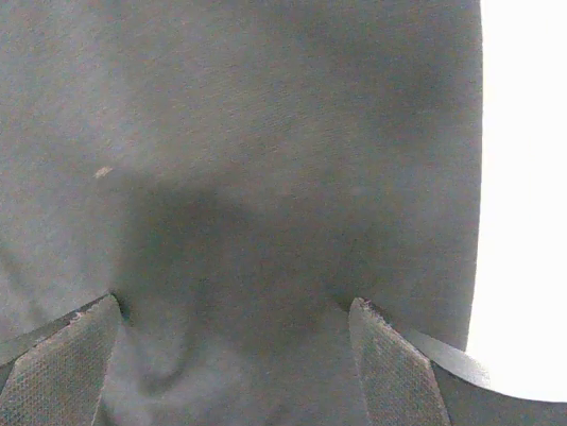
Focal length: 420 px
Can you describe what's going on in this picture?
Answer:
A dark grey, softly wrinkled piece of fabric fills most of the view, with a small pale speck on it. Two textured gripper fingers reach in from the bottom edge, and a bright white area shows along the right side.
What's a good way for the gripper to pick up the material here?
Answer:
Pinch a raised fold of the cloth gently between the fingers and lift slowly so it doesn't slip.
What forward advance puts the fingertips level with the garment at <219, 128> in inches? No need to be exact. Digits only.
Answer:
1
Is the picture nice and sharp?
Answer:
No, it looks rather soft and grainy, and the white area on the right is very bright.
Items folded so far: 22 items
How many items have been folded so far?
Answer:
22 items
